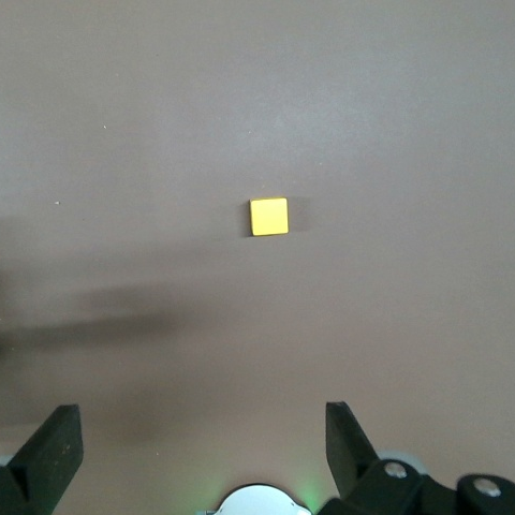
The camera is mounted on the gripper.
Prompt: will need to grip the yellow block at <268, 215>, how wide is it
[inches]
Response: The yellow block at <268, 215> measures 2.1 inches across.

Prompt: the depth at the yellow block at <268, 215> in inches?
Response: From the viewpoint of this photo, the yellow block at <268, 215> is 23.5 inches away.

